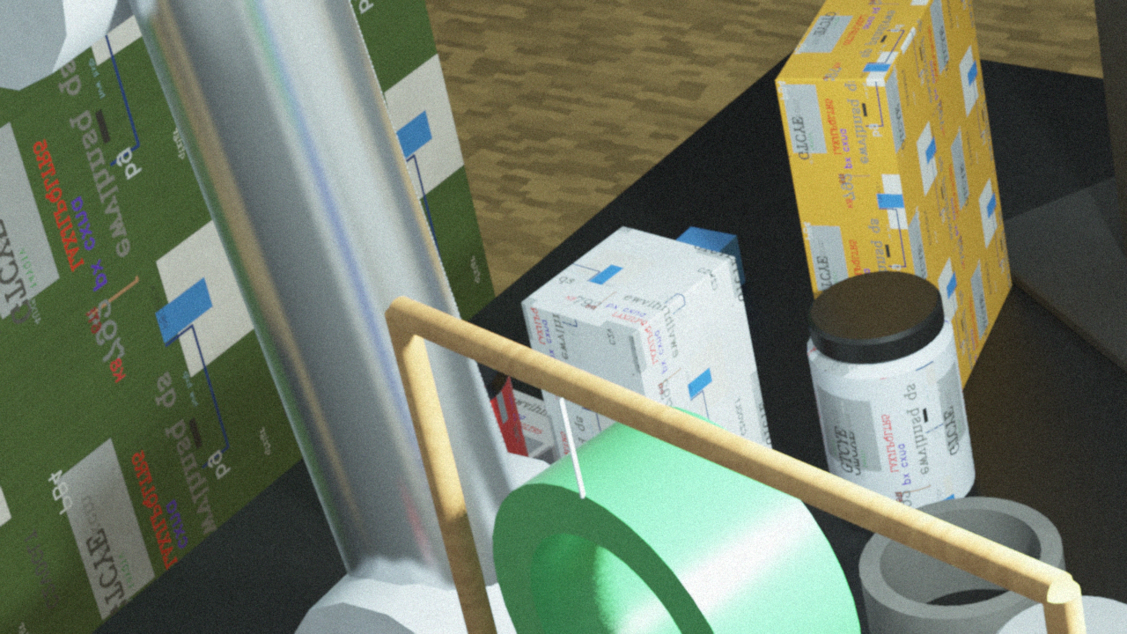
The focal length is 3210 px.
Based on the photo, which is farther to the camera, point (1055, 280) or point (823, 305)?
point (1055, 280)

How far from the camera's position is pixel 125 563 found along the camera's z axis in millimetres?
2203

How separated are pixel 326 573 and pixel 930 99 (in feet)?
1.307

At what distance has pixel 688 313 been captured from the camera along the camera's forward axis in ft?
4.812

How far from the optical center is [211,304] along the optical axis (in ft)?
7.292

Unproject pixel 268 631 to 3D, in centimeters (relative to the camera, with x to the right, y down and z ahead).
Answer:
(-15.1, 16.1, 164.5)

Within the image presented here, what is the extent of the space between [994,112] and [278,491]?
1.700ft

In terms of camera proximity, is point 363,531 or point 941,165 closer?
point 363,531

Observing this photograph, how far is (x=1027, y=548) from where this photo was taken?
5.009 ft

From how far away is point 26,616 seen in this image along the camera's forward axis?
7.014 feet

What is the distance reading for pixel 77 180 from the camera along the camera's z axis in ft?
6.891

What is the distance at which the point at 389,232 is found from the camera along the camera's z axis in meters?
1.260

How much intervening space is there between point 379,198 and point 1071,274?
0.625 metres

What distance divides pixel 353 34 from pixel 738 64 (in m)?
2.462

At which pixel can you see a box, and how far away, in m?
[898,155], 1.595 m

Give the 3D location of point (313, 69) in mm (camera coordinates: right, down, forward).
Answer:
(-95, -94, 1222)

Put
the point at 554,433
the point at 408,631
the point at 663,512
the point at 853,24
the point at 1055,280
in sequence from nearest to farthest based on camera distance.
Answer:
the point at 663,512
the point at 408,631
the point at 554,433
the point at 853,24
the point at 1055,280

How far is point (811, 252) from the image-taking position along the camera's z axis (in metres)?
1.643
